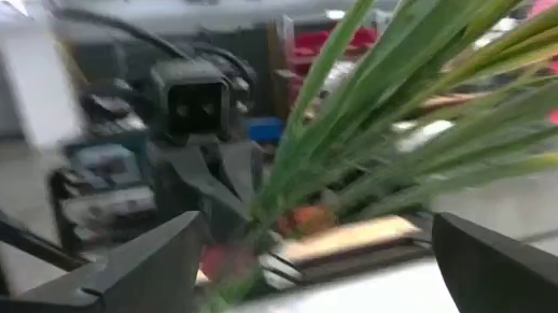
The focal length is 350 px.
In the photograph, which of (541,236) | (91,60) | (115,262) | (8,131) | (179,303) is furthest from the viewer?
(8,131)

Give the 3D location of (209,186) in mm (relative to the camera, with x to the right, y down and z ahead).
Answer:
(-38, 16, 190)

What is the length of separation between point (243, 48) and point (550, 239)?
11.843 ft

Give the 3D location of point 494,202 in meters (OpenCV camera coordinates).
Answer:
(1.677, 0.360, 2.636)

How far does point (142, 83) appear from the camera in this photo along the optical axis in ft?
0.879

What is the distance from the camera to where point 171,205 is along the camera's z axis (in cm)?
21.2

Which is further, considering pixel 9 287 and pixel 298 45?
pixel 298 45

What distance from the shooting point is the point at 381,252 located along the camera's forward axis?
0.656m

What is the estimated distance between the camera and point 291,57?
417.9cm

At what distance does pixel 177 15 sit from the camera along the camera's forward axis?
4294 millimetres

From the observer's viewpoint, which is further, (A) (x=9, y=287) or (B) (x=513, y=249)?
(A) (x=9, y=287)

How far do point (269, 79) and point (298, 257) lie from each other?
3.975 meters

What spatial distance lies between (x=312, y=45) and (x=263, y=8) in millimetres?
824

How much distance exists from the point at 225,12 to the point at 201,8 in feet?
0.952

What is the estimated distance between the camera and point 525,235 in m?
2.143

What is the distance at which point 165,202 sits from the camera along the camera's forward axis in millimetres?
212

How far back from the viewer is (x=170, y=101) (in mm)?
234
